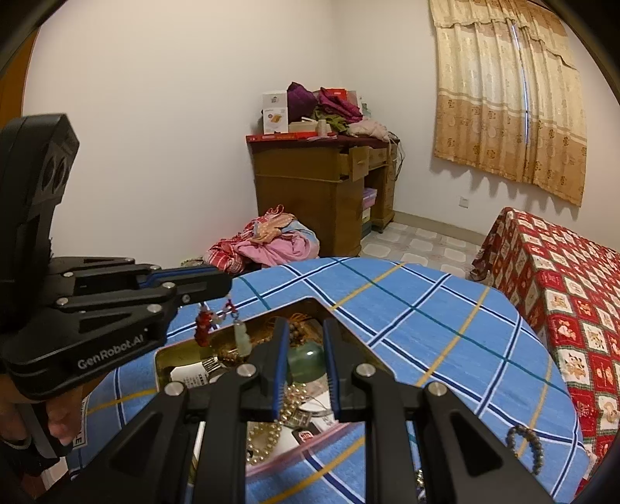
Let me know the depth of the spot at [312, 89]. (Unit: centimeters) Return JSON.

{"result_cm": 149.8}

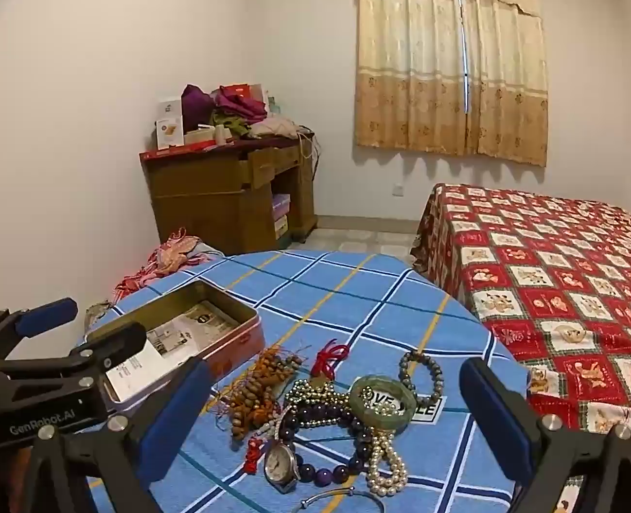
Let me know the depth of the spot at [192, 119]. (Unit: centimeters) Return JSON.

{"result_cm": 134.3}

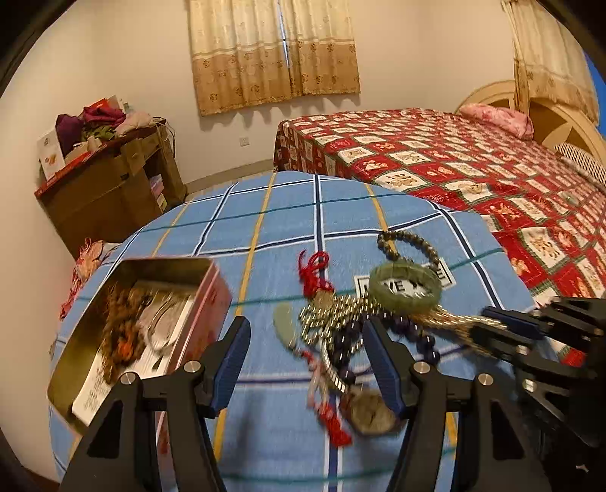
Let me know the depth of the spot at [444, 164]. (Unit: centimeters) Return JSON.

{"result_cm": 42.0}

